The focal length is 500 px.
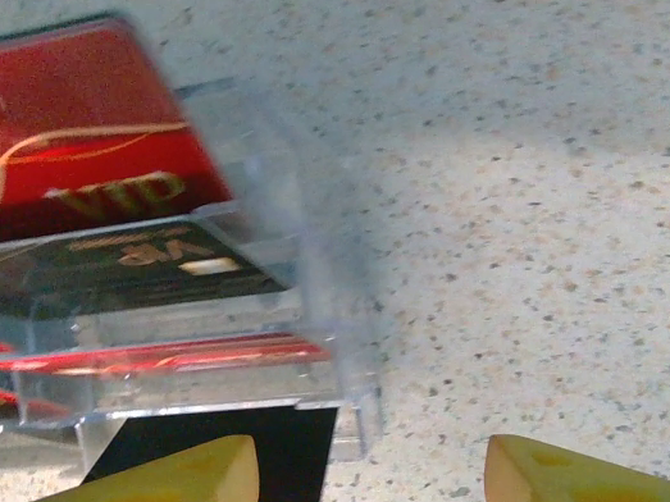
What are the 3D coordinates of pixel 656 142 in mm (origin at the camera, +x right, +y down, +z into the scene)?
(108, -36, 163)

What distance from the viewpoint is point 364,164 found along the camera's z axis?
18.4 centimetres

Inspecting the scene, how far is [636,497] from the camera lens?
0.214 ft

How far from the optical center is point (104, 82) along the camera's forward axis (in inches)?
3.37

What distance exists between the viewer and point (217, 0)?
19.6 centimetres

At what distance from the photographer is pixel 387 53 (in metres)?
0.182

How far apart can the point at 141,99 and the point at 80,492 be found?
0.063m

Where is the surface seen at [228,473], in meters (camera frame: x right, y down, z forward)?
(-0.016, 0.034, 0.077)

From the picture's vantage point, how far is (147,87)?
8.7cm

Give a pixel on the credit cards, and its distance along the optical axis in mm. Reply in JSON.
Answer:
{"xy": [68, 129], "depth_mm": 94}

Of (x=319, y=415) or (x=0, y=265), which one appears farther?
(x=319, y=415)

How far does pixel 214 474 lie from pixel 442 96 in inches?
5.79

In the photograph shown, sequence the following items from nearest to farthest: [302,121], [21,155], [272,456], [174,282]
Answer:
[21,155], [174,282], [272,456], [302,121]

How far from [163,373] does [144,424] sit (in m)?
0.020

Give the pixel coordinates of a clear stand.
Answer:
[323, 284]

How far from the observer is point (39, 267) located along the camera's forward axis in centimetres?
11.7

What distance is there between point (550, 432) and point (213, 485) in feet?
0.459

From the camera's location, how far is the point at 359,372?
0.185m

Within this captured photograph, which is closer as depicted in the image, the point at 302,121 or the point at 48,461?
the point at 302,121
